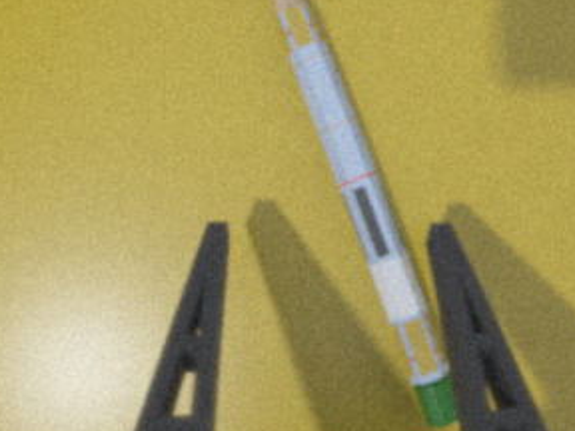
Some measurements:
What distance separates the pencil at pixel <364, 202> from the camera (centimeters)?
13
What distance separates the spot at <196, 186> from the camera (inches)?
5
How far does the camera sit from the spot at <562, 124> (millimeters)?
132
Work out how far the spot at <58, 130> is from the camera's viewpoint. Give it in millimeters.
138
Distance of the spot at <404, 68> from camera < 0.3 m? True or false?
true
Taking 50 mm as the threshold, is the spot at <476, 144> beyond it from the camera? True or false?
true
